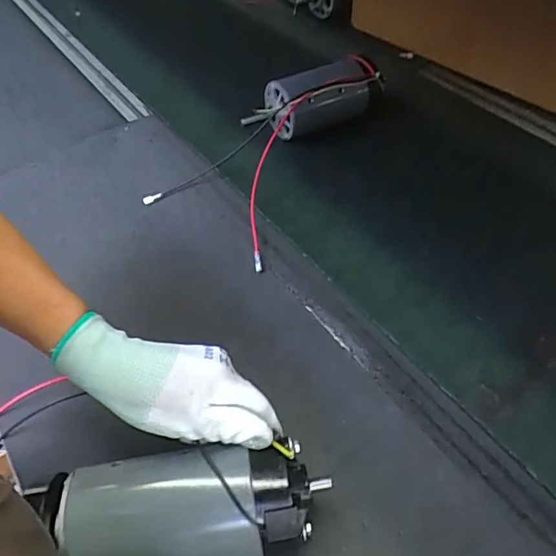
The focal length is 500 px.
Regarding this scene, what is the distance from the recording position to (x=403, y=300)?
0.52 meters

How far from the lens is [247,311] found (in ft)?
1.77

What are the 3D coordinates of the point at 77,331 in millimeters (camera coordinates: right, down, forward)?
(-136, 36, 340)

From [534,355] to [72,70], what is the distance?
938mm

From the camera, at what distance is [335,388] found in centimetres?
46.6

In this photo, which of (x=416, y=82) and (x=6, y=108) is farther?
(x=6, y=108)

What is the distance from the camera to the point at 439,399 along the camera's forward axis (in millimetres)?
447

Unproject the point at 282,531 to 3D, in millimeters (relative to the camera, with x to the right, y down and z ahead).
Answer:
(3, 164, 326)

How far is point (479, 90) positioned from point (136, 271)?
507mm

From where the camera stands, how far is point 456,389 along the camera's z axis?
1.480 feet

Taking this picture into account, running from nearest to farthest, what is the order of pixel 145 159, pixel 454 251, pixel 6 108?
pixel 454 251
pixel 145 159
pixel 6 108

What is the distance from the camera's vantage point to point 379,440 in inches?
16.86

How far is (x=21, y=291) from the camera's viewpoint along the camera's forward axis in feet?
1.12

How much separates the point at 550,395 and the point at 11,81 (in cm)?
106.5

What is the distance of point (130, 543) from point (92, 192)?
1.628 feet

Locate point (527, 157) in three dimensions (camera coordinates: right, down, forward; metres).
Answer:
(0.284, -0.137, 0.573)

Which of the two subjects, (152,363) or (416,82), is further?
(416,82)

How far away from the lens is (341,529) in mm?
385

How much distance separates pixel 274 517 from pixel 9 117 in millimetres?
881

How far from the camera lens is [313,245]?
592mm

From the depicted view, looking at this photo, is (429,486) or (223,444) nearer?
(223,444)

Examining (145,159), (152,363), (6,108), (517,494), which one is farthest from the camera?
(6,108)

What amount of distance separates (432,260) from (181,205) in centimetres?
32.1
